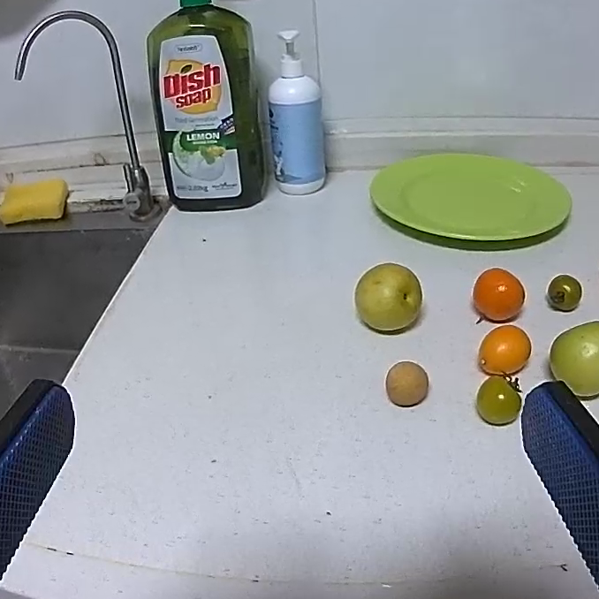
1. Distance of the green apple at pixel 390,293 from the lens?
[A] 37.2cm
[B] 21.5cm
A
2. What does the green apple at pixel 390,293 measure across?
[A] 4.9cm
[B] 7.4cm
A
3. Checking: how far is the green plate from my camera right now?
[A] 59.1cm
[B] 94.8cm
A
